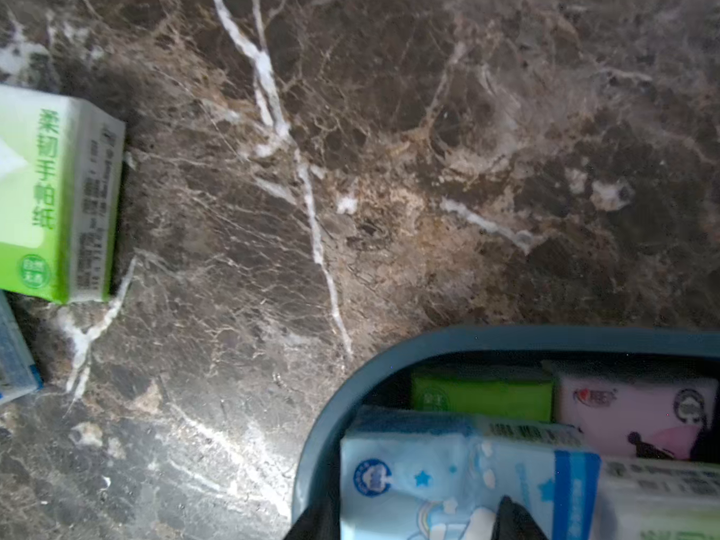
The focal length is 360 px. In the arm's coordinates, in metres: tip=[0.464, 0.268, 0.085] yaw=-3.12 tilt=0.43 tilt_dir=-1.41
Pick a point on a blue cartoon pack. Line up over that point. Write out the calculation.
Blue cartoon pack: pixel (417, 483)
Where the gripper would land: (412, 511)
Gap right in the picture ≈ 0.002 m
Gap up in the picture ≈ 0.007 m
Picture right, in the arm's axes = (cos(yaw), sin(yaw)) = (cos(-3.12), sin(-3.12)) = (-1.000, -0.022)
Picture up, in the arm's axes = (-sin(yaw), cos(yaw)) = (0.022, -1.000)
Move = gap right * picture right + gap up * picture up = 0.002 * (-1.000, -0.022) + 0.007 * (0.022, -1.000) = (-0.002, -0.007) m
Goal = tip + move = (0.464, 0.268) + (-0.002, -0.007) = (0.462, 0.261) m
Distance to move = sqrt((-0.002)^2 + (-0.007)^2) = 0.007 m
Already lined up (within 0.02 m)? 0.007 < 0.02, so yes
